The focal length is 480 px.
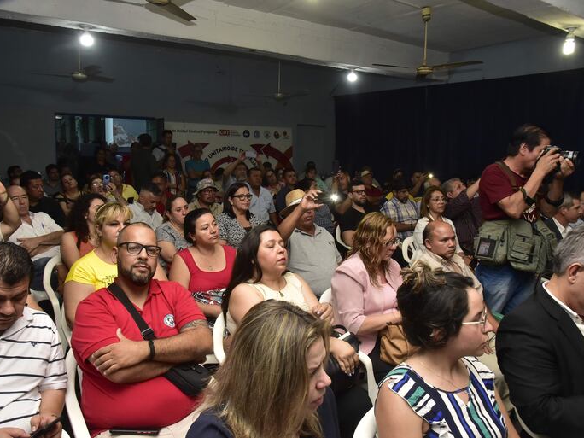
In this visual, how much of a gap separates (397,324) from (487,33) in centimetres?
719

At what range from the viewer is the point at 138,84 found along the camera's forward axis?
9366 millimetres

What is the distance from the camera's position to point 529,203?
2.65 metres

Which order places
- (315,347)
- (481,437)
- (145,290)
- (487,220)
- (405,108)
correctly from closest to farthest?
(315,347)
(481,437)
(145,290)
(487,220)
(405,108)

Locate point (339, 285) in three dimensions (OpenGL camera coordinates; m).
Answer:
(0.24, -0.34, -2.48)

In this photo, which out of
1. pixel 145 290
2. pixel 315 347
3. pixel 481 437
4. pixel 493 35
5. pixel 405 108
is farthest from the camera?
pixel 405 108

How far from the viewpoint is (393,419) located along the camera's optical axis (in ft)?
4.47

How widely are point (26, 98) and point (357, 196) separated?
6.59m

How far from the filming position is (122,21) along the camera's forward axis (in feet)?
17.1

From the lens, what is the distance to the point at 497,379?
2.22 m

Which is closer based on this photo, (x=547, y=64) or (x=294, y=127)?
(x=547, y=64)

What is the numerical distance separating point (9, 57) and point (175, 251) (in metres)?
6.74

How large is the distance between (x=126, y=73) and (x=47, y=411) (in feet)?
28.2

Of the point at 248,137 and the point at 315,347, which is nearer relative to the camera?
the point at 315,347

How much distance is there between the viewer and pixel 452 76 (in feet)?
31.7

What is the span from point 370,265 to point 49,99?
798 cm

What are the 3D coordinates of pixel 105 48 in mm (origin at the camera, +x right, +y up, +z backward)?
(-3468, 3173, -8836)

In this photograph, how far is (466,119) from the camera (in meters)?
9.41

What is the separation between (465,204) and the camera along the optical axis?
4635mm

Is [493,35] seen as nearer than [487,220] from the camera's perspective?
No

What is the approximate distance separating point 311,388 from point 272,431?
137 mm

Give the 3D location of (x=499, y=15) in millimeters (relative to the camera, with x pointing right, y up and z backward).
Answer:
(2920, 2868, -6881)

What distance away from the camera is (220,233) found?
3898 mm
